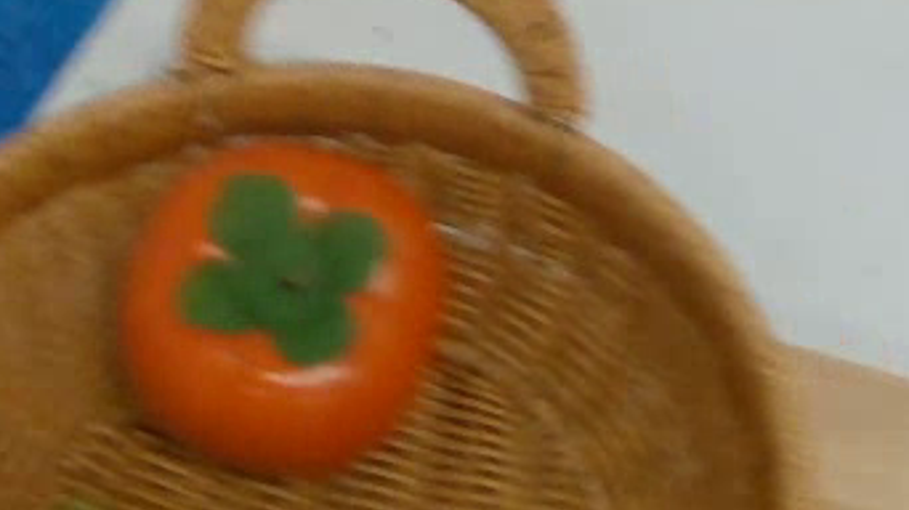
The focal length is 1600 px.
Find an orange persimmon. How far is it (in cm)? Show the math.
Position in the image: (280, 328)
Endpoints: (220, 460), (343, 155)
Span in pixels = √((343 - 220)² + (460 - 155)²) = 329 px
Real span ≈ 8.8 cm
Distance from the camera = focal length · real span / span in pixels = 1600 · 8.8 / 329 = 42.8 cm
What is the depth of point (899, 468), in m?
0.466
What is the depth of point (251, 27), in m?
0.430
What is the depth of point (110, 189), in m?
0.456
